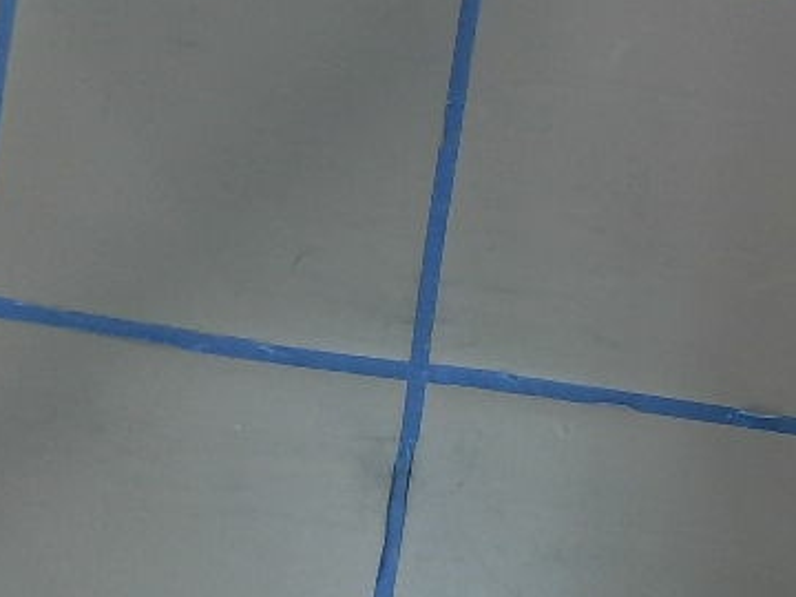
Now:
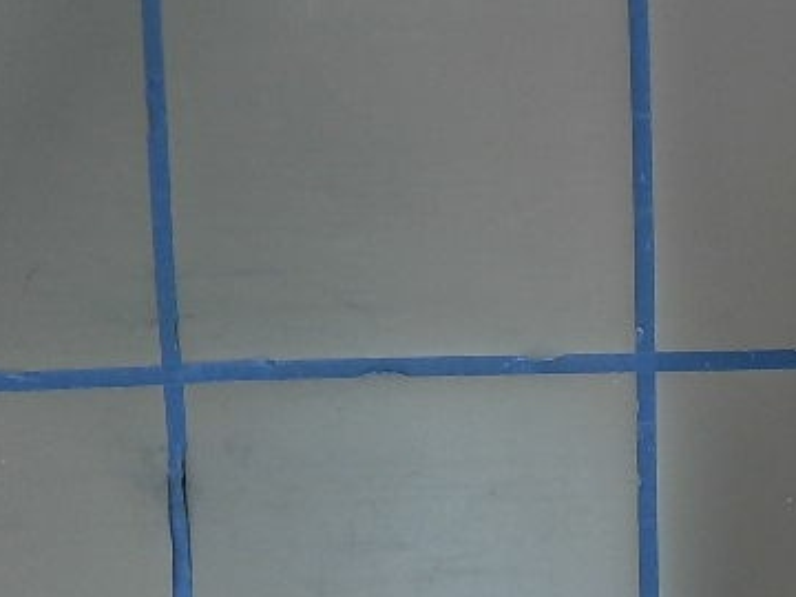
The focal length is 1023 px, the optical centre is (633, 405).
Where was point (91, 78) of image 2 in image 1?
[397, 88]
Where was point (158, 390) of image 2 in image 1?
[401, 384]
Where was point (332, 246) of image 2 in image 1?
[590, 281]
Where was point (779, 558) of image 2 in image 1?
out of view
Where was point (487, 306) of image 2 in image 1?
[721, 359]
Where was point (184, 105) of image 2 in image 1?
[479, 128]
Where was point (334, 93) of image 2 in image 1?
[619, 145]
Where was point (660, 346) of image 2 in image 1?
out of view
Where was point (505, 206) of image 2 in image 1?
[754, 273]
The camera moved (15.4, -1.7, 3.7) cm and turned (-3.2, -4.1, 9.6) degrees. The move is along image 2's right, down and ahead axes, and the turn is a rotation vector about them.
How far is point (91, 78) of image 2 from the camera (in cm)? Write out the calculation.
Match in image 1: (397, 88)
Lens distortion: small
Without the rotation = (397, 88) rotated by (3.2, 4.1, -9.6) degrees = (415, 68)
Shift in x = 415 − 91 = 324 px
Pixels from centre = 415 − 633 = -218 px
Depth = (focal length × move right − pixels from centre × move ahead) / shift = (1023 × 15.4 − (-218) × 3.7) / 324 = (15754.2 − (-806.6)) / 324 = 16560.8 / 324 = 51.1 cm
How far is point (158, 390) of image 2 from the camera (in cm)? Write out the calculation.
Match in image 1: (401, 384)
Lens distortion: small
Without the rotation = (401, 384) rotated by (3.2, 4.1, -9.6) degrees = (471, 360)
Shift in x = 471 − 158 = 313 px
Pixels from centre = 471 − 633 = -162 px
Depth = (focal length × move right − pixels from centre × move ahead) / shift = (1023 × 15.4 − (-162) × 3.7) / 313 = (15754.2 − (-599.4)) / 313 = 16353.6 / 313 = 52.2 cm
